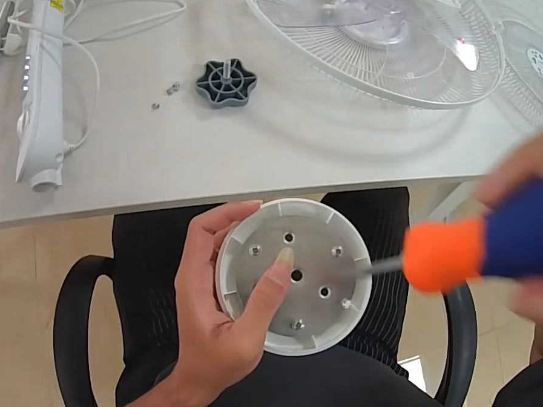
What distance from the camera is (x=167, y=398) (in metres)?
0.249

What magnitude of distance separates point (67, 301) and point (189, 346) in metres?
0.316

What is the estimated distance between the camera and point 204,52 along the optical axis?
49.1cm

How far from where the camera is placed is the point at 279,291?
23.3cm

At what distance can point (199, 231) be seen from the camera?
0.239m

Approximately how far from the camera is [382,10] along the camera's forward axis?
1.725 ft

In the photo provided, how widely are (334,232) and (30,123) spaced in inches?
13.67

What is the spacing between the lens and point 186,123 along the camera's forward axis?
0.443m

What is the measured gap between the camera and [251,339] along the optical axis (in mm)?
213

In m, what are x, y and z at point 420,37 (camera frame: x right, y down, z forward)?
(0.257, -0.291, 0.564)

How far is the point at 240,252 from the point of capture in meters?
0.247

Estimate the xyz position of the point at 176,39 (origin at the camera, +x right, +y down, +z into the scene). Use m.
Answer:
(-0.137, -0.241, 0.494)

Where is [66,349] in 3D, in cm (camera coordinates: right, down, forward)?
(-27.6, 19.3, 41.8)

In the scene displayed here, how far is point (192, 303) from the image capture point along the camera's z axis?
0.741 ft
